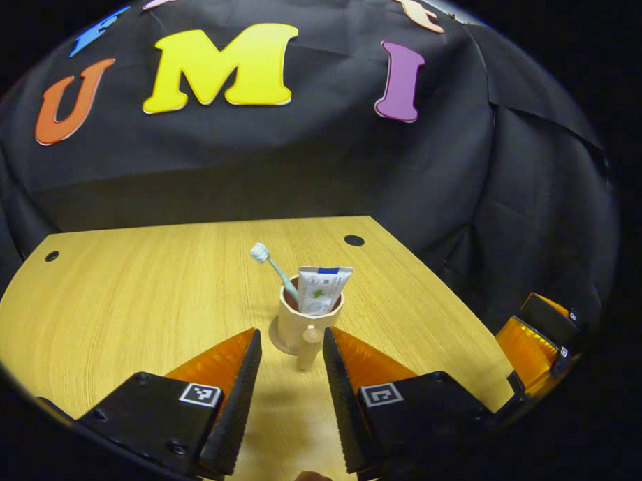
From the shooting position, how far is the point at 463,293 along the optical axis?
0.650 meters

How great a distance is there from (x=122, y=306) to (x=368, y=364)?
346mm

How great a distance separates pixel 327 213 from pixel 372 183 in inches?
5.60

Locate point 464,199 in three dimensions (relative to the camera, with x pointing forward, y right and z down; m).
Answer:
(0.576, 0.449, -0.144)

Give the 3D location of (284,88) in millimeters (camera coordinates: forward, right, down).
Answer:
(341, -60, -344)

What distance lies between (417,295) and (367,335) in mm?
153

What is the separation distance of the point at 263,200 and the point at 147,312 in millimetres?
351

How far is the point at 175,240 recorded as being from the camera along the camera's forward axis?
0.404 meters

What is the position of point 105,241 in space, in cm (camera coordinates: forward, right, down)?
(33.8, -50.1, -0.1)

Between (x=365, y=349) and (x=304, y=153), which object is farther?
(x=304, y=153)

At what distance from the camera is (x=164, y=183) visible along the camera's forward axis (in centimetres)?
37.1

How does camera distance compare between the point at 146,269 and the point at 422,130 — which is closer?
the point at 146,269

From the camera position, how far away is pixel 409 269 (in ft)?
1.496

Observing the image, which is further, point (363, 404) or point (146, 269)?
point (146, 269)

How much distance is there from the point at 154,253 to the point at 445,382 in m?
0.476

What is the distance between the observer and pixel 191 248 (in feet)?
1.293

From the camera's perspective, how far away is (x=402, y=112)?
431 mm

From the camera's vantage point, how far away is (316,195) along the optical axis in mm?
505

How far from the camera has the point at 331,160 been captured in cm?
46.8

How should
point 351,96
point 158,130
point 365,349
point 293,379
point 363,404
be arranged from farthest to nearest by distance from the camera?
point 351,96 → point 158,130 → point 293,379 → point 365,349 → point 363,404

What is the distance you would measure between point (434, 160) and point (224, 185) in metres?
0.519

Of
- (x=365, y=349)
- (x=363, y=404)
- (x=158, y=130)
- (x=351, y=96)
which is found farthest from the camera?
(x=351, y=96)

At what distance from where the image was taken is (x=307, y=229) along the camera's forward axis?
0.509 meters
